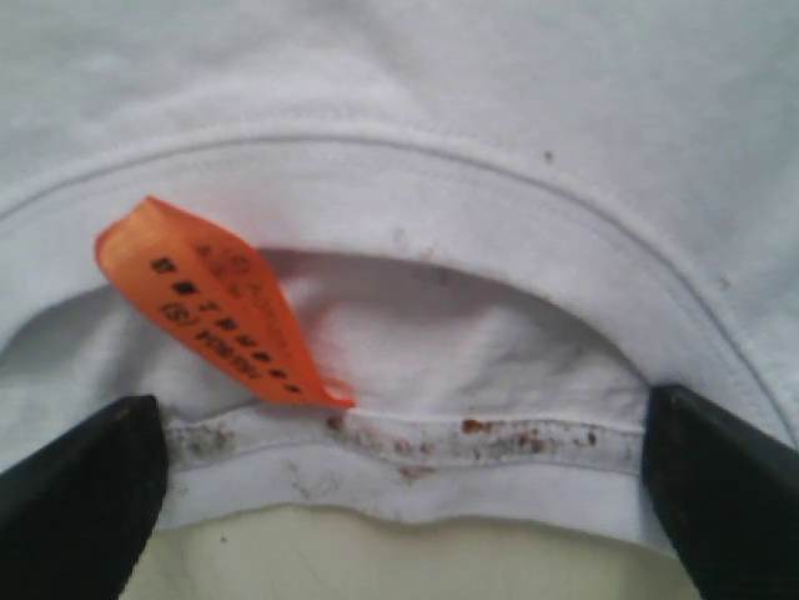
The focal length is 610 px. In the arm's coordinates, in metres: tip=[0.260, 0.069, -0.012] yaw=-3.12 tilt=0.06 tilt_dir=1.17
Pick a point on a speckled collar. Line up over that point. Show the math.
Speckled collar: pixel (412, 438)
Going straight down, the gripper lands at: (405, 436)
Error right in the picture ≈ 0.001 m
Error up in the picture ≈ 0.000 m
Picture right, in the arm's axes = (cos(yaw), sin(yaw)) = (cos(-3.12), sin(-3.12)) = (-1.000, -0.022)
Picture up, in the arm's axes = (-sin(yaw), cos(yaw)) = (0.022, -1.000)
Move = error right × picture right + error up × picture up = 0.001 × (-1.000, -0.022) + 0.000 × (0.022, -1.000) = (-0.001, 0.000) m
Goal = tip + move = (0.260, 0.069) + (-0.001, 0.000) = (0.259, 0.069) m
Distance to move = √((-0.001)² + 0.000²) = 0.001 m
Already lined up (within 0.02 m)? 0.001 < 0.02, so yes
